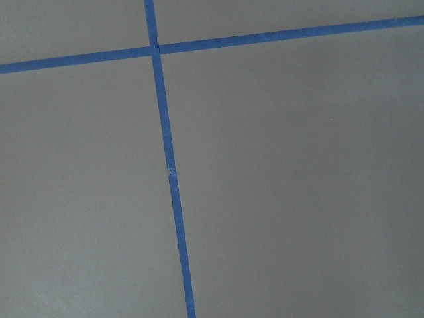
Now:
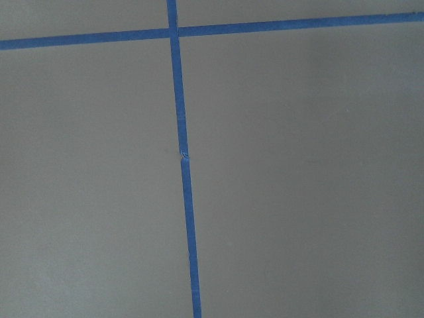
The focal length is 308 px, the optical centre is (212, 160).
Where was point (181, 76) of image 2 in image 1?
[164, 93]
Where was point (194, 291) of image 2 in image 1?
[188, 303]
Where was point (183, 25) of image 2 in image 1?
[163, 42]
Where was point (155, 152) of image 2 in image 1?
[143, 168]
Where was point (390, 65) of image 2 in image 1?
[372, 72]
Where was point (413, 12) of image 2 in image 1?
[393, 17]
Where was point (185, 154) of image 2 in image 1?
[173, 169]
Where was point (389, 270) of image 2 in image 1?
[382, 275]
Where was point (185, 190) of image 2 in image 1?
[175, 204]
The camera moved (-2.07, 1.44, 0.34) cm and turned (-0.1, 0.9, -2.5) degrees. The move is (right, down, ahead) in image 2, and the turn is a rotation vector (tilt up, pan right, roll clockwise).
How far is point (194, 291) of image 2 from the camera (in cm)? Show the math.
In image 1: (188, 303)
Lens distortion: small
With the camera's turn undone = (188, 303) rotated by (0.1, -0.9, 2.5) degrees = (177, 301)
Parallax in x = 177 - 194 = -17 px
Pixels from centre = 177 - 212 = -35 px
Depth = (focal length * move right - pixels from centre * move ahead) / parallax = (308 * (-2.07) - (-35) * 0.34) / (-17) = (-637.56 - (-11.9)) / (-17) = -625.66 / (-17) = 36.8 cm
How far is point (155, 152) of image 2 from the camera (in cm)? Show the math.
In image 1: (143, 168)
Lens distortion: small
With the camera's turn undone = (143, 168) rotated by (0.1, -0.9, 2.5) degrees = (138, 164)
Parallax in x = 138 - 155 = -17 px
Pixels from centre = 138 - 212 = -74 px
Depth = (focal length * move right - pixels from centre * move ahead) / parallax = (308 * (-2.07) - (-74) * 0.34) / (-17) = (-637.56 - (-25.16)) / (-17) = -612.4 / (-17) = 36.0 cm
